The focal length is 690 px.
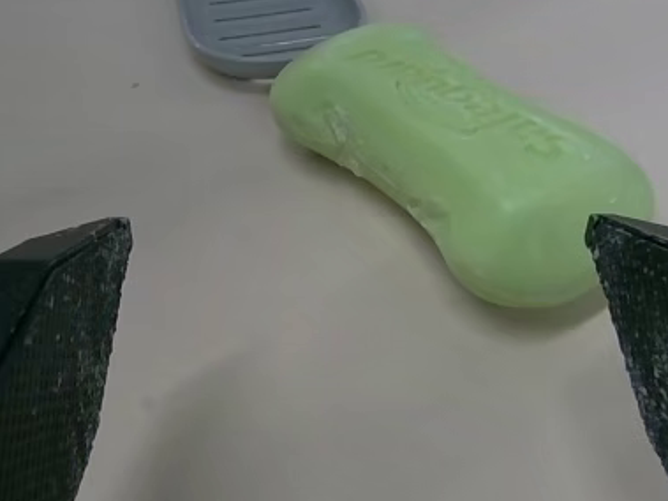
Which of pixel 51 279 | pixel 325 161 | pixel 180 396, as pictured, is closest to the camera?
pixel 51 279

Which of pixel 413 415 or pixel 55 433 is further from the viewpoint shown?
pixel 413 415

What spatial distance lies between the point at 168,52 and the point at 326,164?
0.232 feet

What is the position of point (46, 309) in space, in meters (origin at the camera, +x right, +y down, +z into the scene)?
(-0.030, 0.006, 0.071)

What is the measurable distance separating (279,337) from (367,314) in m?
0.019

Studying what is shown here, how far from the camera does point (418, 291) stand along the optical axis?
14.8 centimetres

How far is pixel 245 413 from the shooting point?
0.412 ft

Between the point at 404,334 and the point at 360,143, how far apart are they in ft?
0.141

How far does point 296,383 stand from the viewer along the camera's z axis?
0.131 metres

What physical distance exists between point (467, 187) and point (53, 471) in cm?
9.0

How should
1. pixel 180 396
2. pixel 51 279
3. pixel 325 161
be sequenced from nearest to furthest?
pixel 51 279
pixel 180 396
pixel 325 161

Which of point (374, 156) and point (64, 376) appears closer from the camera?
point (64, 376)

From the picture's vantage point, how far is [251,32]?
20.5cm

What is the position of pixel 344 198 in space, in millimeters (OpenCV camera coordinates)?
(2, -13, 166)

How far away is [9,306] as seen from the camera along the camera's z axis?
0.221ft

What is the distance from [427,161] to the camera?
142 mm

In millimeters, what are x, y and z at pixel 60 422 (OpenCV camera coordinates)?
(-30, 19, 76)

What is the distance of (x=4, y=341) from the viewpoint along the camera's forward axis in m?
0.063

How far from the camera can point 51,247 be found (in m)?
0.080

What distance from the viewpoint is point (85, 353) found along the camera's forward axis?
0.085 metres

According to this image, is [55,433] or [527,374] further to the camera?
[527,374]

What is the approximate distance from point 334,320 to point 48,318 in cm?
7.7

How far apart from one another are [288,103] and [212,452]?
0.082 m
